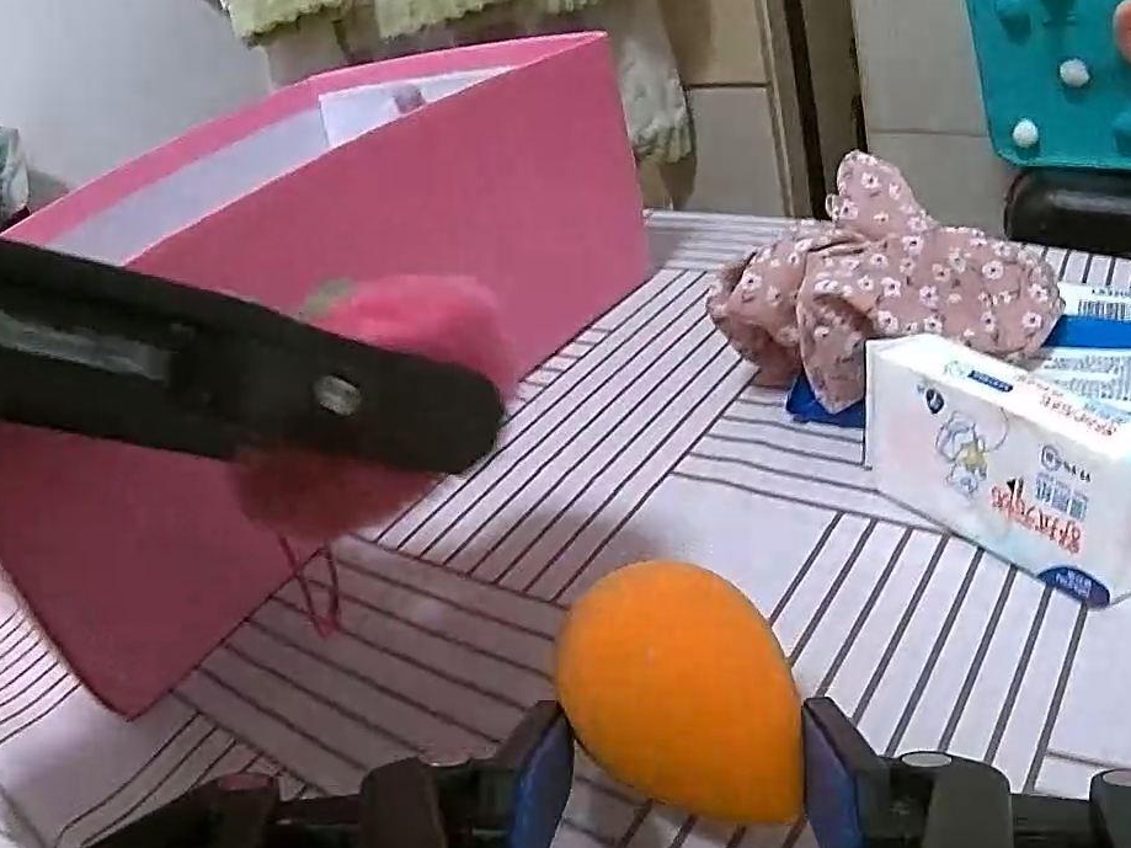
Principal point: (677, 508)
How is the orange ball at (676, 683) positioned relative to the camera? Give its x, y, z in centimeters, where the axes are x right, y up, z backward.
(-0.1, -2.4, -13.3)

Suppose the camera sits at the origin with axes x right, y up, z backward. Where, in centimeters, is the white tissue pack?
(8.8, 0.7, -19.3)

